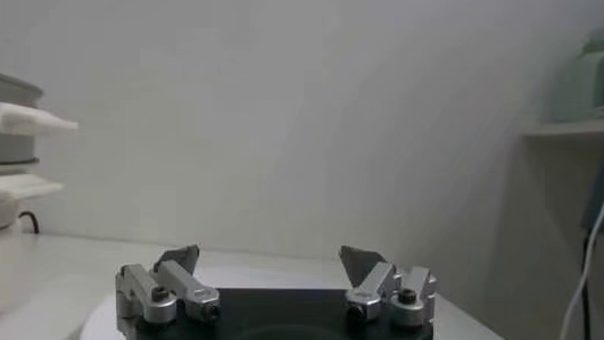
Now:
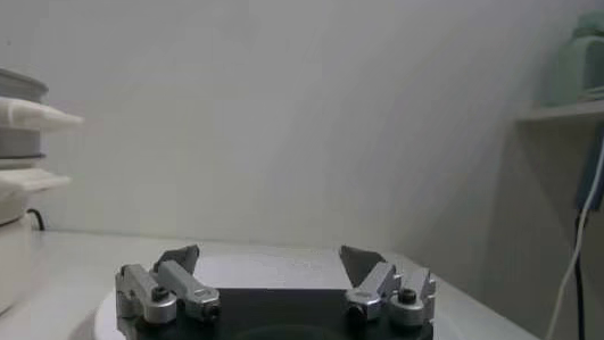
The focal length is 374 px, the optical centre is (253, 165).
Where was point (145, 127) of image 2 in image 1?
[144, 133]
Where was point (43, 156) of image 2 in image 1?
[37, 161]
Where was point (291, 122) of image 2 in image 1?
[293, 131]
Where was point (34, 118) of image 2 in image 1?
[25, 123]
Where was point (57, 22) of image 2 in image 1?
[60, 24]
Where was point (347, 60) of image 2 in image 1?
[352, 70]
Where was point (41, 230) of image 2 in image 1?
[36, 233]
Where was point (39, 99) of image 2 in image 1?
[33, 103]
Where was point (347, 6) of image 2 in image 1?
[353, 15]
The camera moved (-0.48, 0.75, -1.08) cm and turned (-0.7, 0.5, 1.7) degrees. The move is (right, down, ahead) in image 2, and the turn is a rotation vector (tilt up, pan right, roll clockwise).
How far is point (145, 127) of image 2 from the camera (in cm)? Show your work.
Same point in image 1: (144, 133)
Lens distortion: small
With the camera's turn undone = (144, 133) rotated by (0.7, -0.5, -1.7) degrees = (139, 132)
Shift in x = 139 - 145 = -6 px, too small to triangulate
Depth ~ 65.9 cm
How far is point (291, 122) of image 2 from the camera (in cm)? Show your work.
Same point in image 1: (293, 131)
Lens distortion: small
With the camera's turn undone = (293, 131) rotated by (0.7, -0.5, -1.7) degrees = (289, 125)
Shift in y = 125 - 122 = 3 px, too small to triangulate
Depth ~ 67.5 cm
